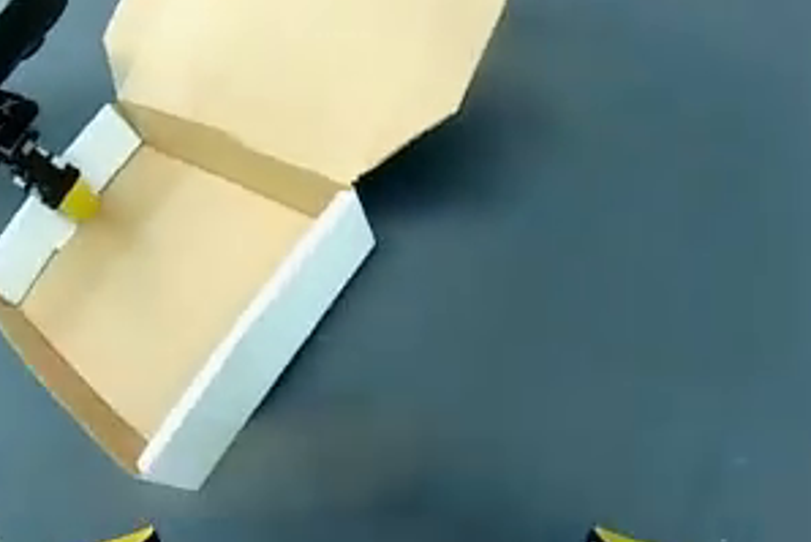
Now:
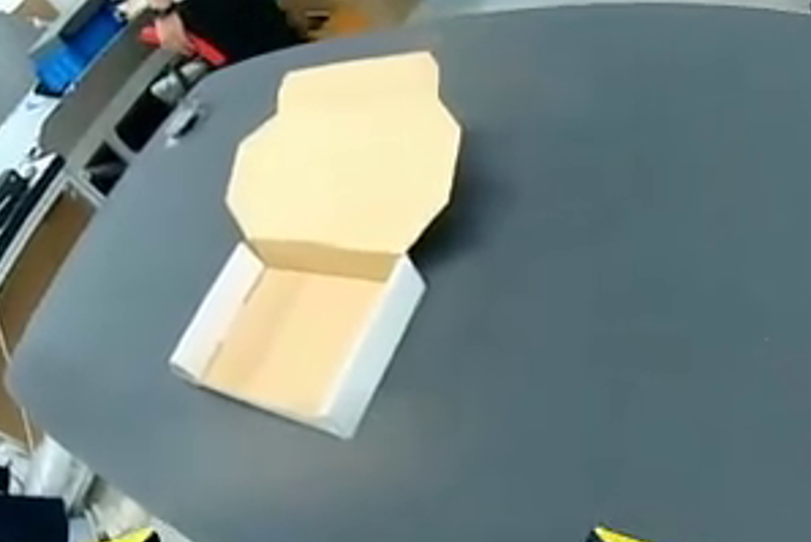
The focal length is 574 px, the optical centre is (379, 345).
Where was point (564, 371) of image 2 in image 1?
[611, 440]
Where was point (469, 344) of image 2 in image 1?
[456, 351]
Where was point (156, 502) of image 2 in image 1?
out of view
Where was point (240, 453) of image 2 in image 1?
[67, 449]
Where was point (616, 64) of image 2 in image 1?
out of view
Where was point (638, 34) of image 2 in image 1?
out of view
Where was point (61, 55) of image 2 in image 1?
out of view
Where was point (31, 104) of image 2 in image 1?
out of view
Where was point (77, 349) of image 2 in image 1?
out of view
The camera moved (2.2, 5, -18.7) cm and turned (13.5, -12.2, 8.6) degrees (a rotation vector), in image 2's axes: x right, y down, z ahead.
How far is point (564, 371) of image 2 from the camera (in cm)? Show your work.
In image 1: (611, 440)
Lens distortion: too large to triangulate
Estimated depth ≈ 36.6 cm
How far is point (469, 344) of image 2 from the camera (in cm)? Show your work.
In image 1: (456, 351)
Lens distortion: small
Without the rotation = (456, 351) rotated by (-13.5, 12.2, -8.6) degrees = (601, 471)
Shift in x = 601 − 469 = 132 px
Pixels from centre = 601 − 379 = 222 px
Depth = (focal length × move right − pixels from centre × move ahead) ÷ shift = (574 × 2.2 − 222 × (-18.7)) ÷ 132 = (1262.8 − (-4151.4)) ÷ 132 = 5414.2 ÷ 132 = 41.0 cm
